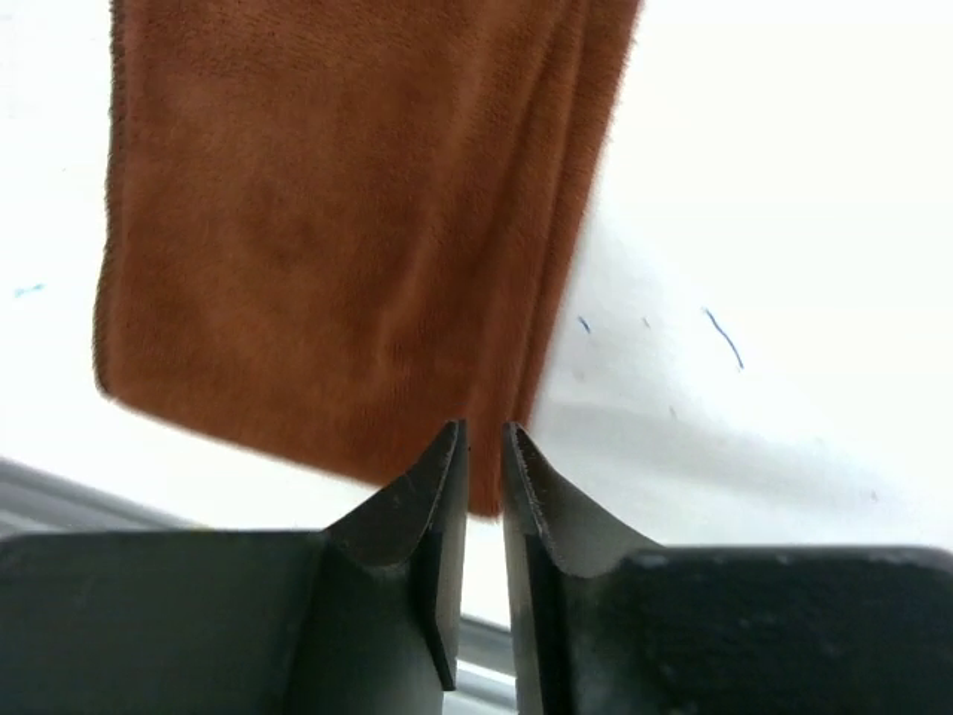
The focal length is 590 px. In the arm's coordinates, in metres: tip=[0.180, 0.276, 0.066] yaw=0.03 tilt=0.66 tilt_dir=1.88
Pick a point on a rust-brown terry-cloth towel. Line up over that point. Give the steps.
Rust-brown terry-cloth towel: at (349, 182)
Spot straight below the gripper: (516, 384)
Offset right in the picture ≈ -0.054 m
Offset up in the picture ≈ 0.066 m
Picture right, in the arm's axes = (cos(yaw), sin(yaw)) = (cos(0.03), sin(0.03)) = (1.000, 0.030)
Picture up, in the arm's axes = (-sin(yaw), cos(yaw)) = (-0.030, 1.000)
Move = offset right * picture right + offset up * picture up = -0.054 * (1.000, 0.030) + 0.066 * (-0.030, 1.000) = (-0.056, 0.064) m
New position = tip + move = (0.180, 0.276) + (-0.056, 0.064) = (0.124, 0.340) m
Distance to move = sqrt((-0.056)^2 + 0.064^2) = 0.085 m
Lined up before the move (within 0.02 m)? 0.085 >= 0.02, so no
